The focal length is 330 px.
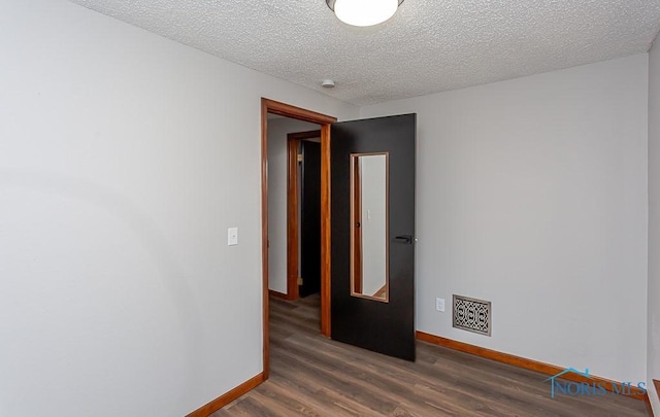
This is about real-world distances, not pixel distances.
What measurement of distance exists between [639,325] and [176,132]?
3.21 m

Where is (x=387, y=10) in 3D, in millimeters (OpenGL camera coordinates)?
(248, 859, -1440)

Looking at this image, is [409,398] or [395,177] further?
[395,177]

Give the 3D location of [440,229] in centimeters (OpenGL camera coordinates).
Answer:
(102, -19, -304)

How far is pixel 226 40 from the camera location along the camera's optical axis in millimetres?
1926

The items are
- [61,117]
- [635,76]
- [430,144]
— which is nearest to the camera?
[61,117]

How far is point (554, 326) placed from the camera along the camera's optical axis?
98.8 inches

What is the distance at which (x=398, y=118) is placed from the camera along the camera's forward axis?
9.02 feet

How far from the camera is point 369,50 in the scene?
2.08 m

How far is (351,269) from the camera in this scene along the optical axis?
3049 millimetres

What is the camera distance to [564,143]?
2.43 metres

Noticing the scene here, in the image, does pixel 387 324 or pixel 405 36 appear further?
pixel 387 324

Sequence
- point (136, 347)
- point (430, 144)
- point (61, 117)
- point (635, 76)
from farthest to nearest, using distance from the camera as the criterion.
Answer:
point (430, 144) > point (635, 76) > point (136, 347) > point (61, 117)

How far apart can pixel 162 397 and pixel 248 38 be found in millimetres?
2120

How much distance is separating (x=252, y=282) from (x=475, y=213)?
76.2 inches

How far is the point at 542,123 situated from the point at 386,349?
2.21 meters

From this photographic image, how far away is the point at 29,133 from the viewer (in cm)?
142

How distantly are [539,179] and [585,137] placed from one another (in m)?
0.40

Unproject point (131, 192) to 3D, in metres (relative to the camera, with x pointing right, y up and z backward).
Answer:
(-1.05, 0.09, -1.75)

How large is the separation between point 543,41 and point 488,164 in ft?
3.38

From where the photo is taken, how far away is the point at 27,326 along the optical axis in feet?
4.69

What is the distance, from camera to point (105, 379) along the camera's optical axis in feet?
5.49

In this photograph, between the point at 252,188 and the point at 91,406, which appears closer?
the point at 91,406
